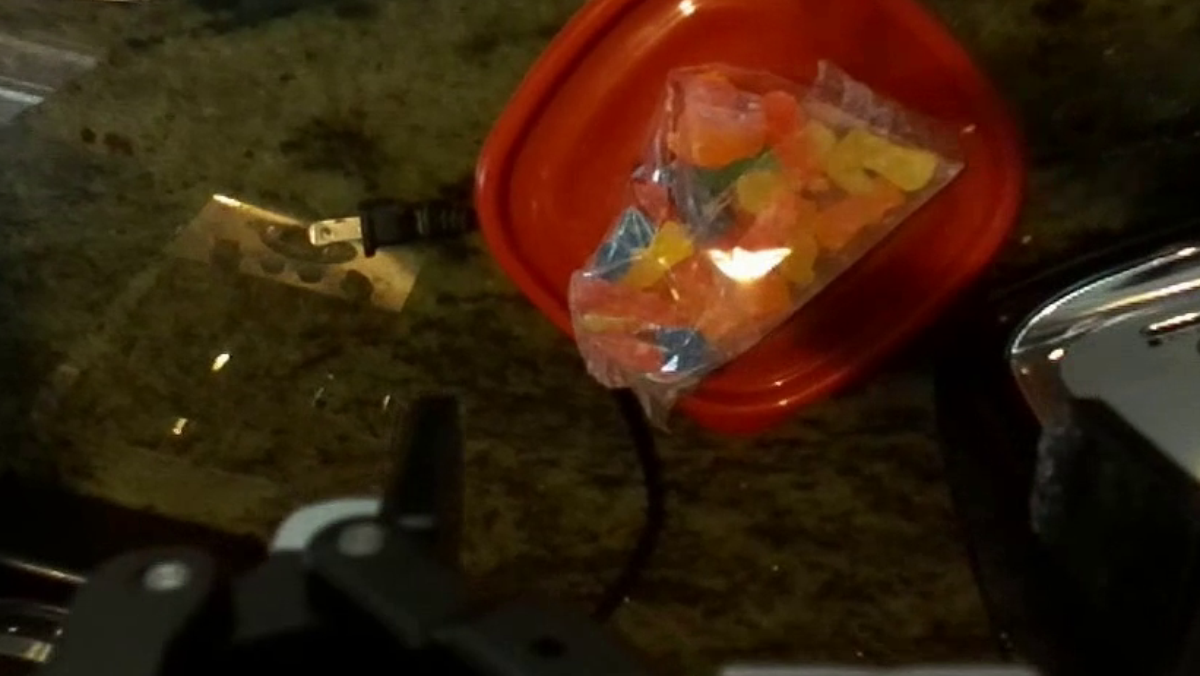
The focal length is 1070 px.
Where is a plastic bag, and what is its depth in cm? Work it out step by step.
Location: (787, 170)
Opposite edges: (574, 331), (860, 84)
Apparent span = sqrt((860 - 574)^2 + (331 - 84)^2) = 378 px
True span ≈ 11.4 cm
Depth = focal length * true span / apparent span = 1070 * 11.4 / 378 = 32.3 cm
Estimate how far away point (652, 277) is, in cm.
33.4
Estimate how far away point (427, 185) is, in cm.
37.7
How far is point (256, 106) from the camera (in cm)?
37.0
